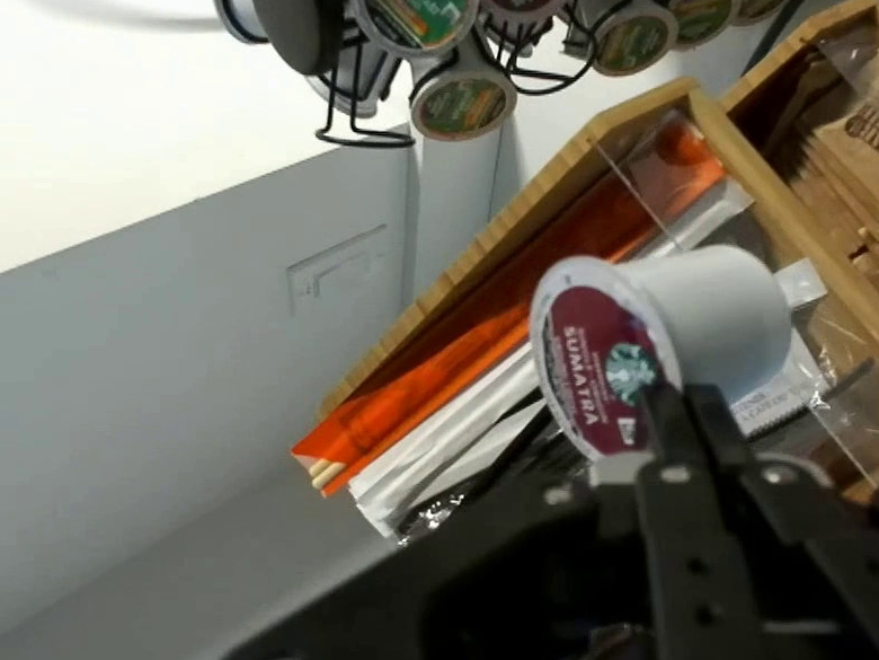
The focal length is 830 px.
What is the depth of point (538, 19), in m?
0.37
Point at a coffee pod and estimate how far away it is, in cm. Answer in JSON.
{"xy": [678, 319], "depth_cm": 17.2}
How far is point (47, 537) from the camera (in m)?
0.82
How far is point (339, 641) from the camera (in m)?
0.09
